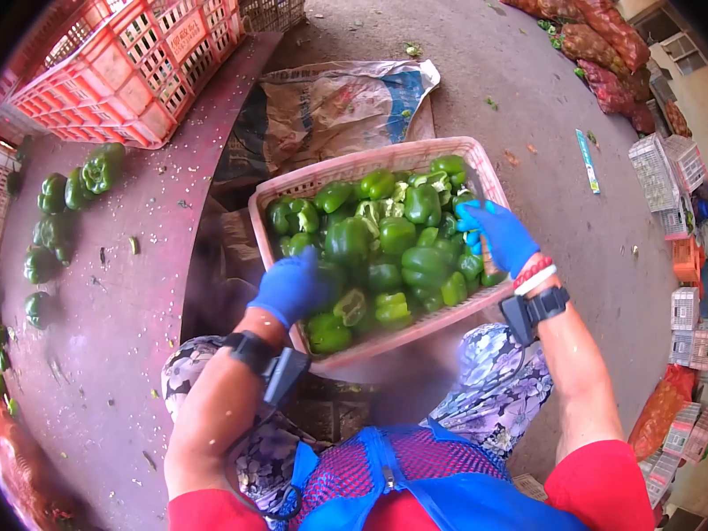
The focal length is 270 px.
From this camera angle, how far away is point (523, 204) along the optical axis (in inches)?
33.87

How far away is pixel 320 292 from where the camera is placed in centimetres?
49.8

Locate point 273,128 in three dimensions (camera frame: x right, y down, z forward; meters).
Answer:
(-0.244, -0.417, 0.728)

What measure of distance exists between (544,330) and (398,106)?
0.82 metres

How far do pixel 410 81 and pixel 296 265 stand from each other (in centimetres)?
87.2

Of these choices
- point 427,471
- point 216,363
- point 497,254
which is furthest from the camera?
point 497,254

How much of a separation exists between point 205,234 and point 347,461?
59.9 centimetres

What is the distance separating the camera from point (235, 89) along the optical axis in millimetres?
397

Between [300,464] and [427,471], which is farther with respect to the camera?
[300,464]

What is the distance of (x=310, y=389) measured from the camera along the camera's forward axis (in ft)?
2.30

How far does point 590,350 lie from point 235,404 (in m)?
0.41

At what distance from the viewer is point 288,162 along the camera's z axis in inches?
28.98

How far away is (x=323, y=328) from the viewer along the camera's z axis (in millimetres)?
478

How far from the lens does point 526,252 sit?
0.31 m

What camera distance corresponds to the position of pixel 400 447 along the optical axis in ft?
0.81

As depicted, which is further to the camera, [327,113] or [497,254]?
[327,113]

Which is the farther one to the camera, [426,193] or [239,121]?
[239,121]

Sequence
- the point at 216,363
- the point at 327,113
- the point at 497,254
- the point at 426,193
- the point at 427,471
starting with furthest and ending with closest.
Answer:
1. the point at 327,113
2. the point at 426,193
3. the point at 497,254
4. the point at 216,363
5. the point at 427,471

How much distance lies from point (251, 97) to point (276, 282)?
0.70 meters

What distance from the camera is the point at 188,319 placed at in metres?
0.68

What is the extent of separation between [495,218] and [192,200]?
0.46 metres

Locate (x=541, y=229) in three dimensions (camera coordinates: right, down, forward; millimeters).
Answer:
(717, -151, 861)

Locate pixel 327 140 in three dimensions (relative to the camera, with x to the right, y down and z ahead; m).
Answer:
(-0.080, -0.381, 0.767)
